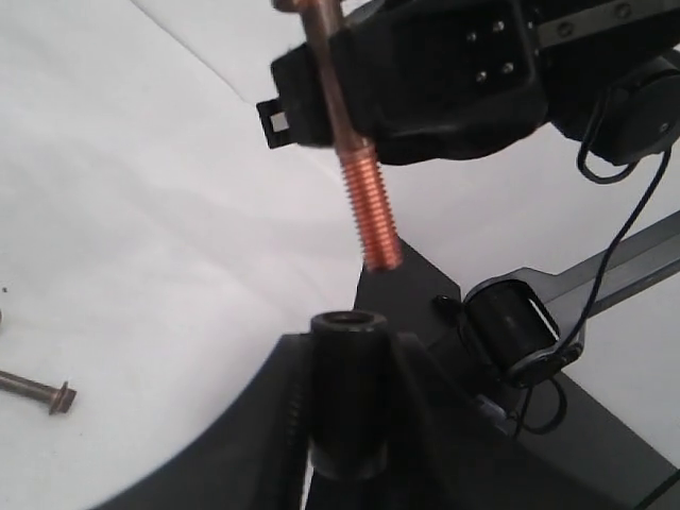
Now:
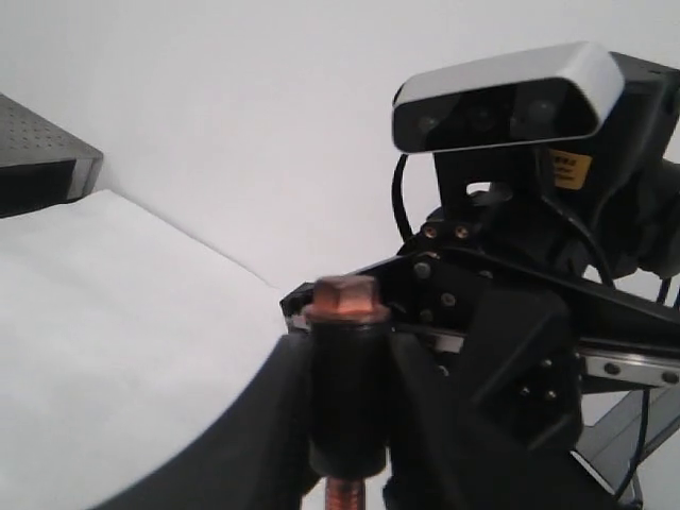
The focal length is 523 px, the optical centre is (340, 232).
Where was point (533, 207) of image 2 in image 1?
moved
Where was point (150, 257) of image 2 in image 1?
[115, 36]
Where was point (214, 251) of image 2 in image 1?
[187, 47]
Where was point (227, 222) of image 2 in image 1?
[207, 16]
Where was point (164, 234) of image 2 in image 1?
[132, 15]
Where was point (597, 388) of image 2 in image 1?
moved
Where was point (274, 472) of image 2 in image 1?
on the gripper
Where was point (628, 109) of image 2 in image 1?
moved
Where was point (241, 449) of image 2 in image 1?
on the gripper
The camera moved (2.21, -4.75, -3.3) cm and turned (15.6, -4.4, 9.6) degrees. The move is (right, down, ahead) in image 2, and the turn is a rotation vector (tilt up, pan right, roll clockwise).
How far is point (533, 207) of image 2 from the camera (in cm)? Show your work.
Same point in image 1: it moved, so can't triangulate
Estimated depth ≈ 19.0 cm
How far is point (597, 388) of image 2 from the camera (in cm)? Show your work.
Same point in image 1: it moved, so can't triangulate
Estimated depth ≈ 16.7 cm
